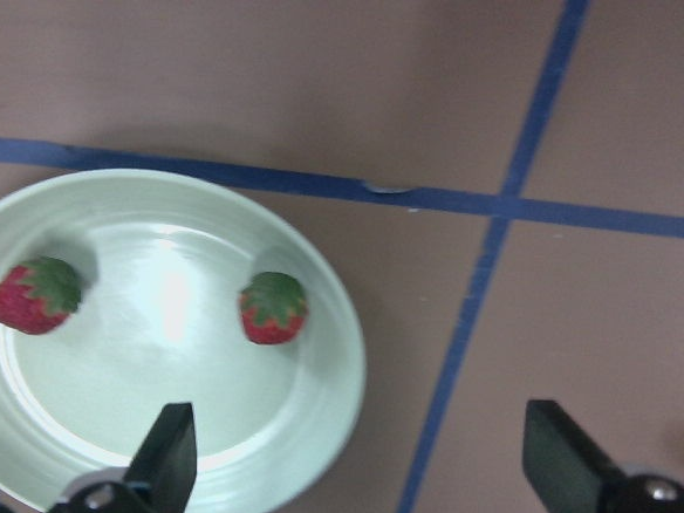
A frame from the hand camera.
For the small red strawberry at column 34, row 299 to stay on its side of the gripper but get farther away, must it move left or right in the camera's view? Left.
If the camera pans right, will the small red strawberry at column 34, row 299 drift toward the middle of the frame? No.
